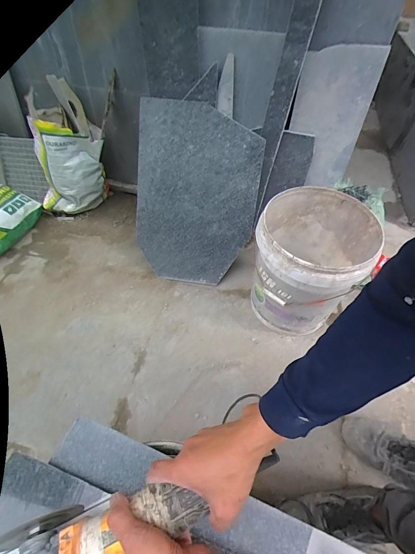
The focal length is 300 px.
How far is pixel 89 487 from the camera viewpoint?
43.2 cm

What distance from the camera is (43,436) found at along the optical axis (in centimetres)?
78.6

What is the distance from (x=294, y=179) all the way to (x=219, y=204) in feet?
1.12

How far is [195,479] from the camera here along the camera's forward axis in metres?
0.35

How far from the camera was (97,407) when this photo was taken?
2.793 ft

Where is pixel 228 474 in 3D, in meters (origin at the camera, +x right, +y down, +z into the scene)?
(0.023, 0.215, 0.327)

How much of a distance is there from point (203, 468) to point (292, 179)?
3.457 feet

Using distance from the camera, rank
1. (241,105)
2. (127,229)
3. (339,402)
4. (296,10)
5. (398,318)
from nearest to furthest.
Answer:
(398,318) < (339,402) < (296,10) < (241,105) < (127,229)

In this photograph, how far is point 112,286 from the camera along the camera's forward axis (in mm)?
1126

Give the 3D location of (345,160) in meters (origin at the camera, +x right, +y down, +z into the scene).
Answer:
(0.502, -0.424, 1.092)

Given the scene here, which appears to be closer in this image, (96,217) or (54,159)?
(54,159)

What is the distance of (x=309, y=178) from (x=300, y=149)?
112 mm

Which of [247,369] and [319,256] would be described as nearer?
[247,369]

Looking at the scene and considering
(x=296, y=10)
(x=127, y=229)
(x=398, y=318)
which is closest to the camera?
(x=398, y=318)

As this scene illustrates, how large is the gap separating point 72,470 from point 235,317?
0.68 m

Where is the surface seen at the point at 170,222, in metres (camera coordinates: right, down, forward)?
(-0.133, -0.193, 1.071)

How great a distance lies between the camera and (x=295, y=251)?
1041 millimetres

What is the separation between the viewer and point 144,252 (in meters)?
1.12

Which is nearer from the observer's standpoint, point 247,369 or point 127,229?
point 247,369

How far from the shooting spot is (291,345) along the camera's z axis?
3.179 feet

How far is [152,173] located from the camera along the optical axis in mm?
1024

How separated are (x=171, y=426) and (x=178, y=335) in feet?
0.93

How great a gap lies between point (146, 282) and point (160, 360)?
0.32 metres
